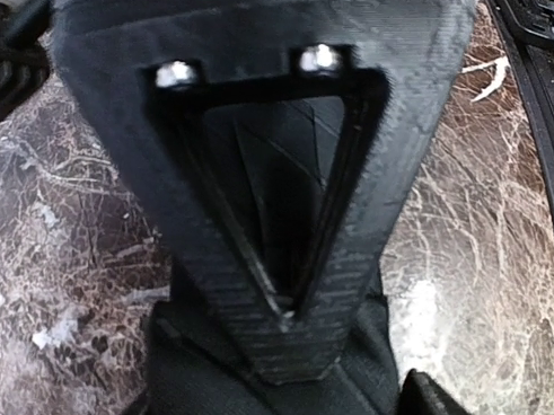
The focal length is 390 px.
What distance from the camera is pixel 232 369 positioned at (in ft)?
0.28

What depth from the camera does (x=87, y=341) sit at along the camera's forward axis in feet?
0.35

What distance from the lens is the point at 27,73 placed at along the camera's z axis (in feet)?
0.25

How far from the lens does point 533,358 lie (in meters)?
0.10

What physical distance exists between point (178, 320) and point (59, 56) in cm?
6.9

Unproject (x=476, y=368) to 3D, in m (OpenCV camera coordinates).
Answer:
(0.062, 0.051, 0.103)

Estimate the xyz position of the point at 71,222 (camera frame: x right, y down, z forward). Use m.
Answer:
(-0.075, 0.006, 0.129)

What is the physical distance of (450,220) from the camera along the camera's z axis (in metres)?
0.13

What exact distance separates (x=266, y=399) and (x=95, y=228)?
86mm

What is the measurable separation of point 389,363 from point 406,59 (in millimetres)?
75

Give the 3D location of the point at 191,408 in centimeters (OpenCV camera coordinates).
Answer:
(-2.0, 4.7, 8.0)

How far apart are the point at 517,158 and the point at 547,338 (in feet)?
0.26

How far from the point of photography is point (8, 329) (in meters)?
0.11

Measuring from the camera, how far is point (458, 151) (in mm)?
147

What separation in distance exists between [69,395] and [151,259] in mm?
52

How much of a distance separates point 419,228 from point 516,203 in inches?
1.84

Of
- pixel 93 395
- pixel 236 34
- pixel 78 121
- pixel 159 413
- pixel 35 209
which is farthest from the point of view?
pixel 78 121

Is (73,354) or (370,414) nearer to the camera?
(370,414)

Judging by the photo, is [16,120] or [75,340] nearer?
[75,340]

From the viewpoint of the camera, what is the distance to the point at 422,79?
0.05 metres

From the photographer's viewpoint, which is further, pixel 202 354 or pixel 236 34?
pixel 202 354

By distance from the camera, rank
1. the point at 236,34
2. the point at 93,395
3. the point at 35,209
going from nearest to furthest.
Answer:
the point at 236,34
the point at 93,395
the point at 35,209

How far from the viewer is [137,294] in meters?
0.12
